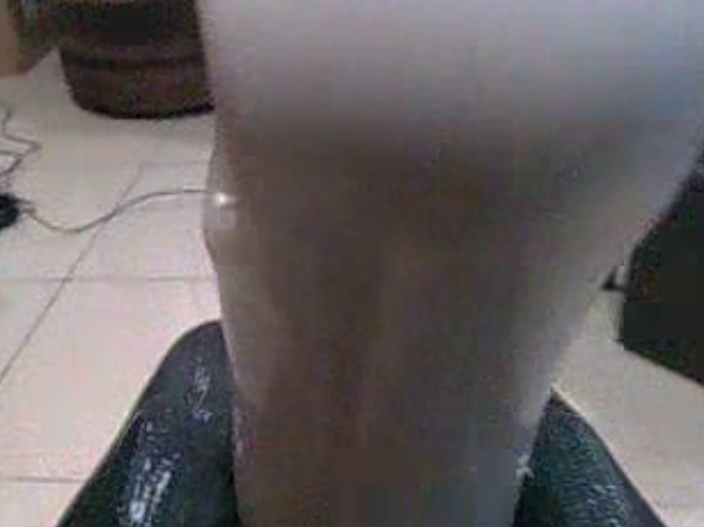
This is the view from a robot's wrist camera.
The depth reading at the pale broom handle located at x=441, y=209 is 0.060 metres.
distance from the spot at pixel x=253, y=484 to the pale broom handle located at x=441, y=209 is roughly 0.022 metres
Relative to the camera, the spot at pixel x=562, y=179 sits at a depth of 0.060 metres.
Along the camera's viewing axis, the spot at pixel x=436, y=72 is 0.056 metres out.
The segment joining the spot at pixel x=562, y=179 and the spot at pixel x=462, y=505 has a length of 0.021 metres.
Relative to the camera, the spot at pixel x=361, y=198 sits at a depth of 0.060 metres.
